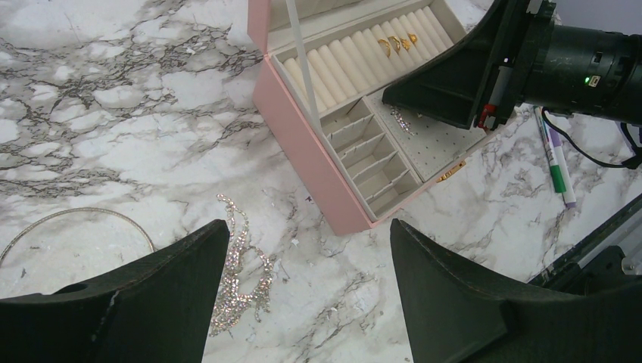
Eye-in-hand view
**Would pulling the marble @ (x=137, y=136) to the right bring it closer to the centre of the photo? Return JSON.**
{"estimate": "yes"}

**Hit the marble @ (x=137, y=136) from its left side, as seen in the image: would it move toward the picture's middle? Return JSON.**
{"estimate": "yes"}

